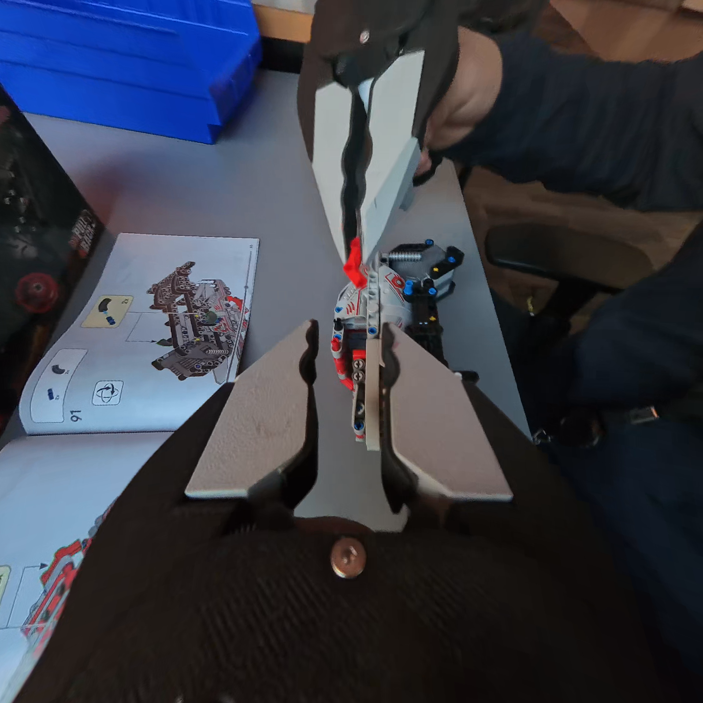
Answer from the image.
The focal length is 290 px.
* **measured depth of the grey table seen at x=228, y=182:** 13 in
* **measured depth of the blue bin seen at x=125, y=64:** 12 in
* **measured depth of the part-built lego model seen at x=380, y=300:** 8 in
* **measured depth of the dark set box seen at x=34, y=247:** 8 in
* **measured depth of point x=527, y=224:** 16 in
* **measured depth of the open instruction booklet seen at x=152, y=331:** 9 in
